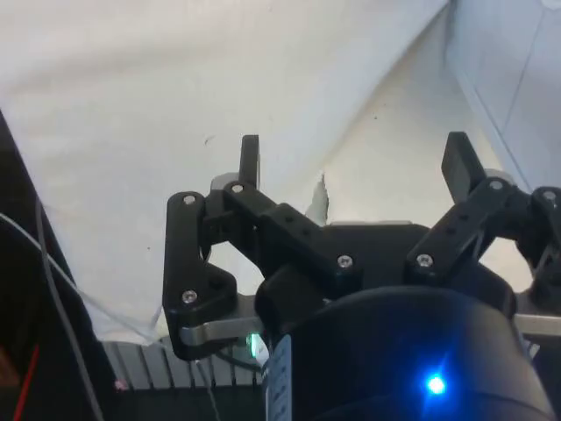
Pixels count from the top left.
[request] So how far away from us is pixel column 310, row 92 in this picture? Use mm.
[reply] It's about 594 mm away.
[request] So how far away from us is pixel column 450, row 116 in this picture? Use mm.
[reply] Its depth is about 622 mm.
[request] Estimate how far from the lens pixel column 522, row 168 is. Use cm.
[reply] Depth: 40.3 cm.
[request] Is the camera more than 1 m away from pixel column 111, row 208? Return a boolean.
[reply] false
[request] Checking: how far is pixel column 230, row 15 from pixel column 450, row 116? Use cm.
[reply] 27.5 cm or so.
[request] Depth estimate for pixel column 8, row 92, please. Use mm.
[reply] Estimated at 588 mm.
